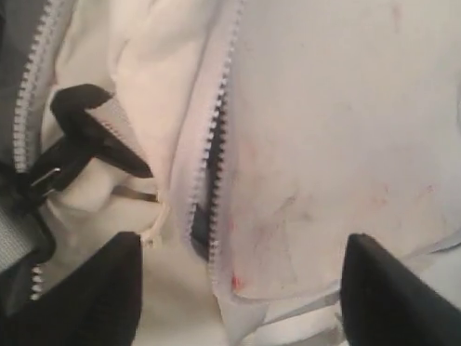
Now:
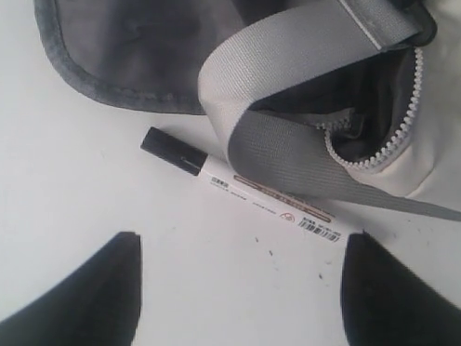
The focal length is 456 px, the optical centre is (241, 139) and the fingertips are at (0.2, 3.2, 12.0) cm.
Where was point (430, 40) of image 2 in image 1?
[51, 255]
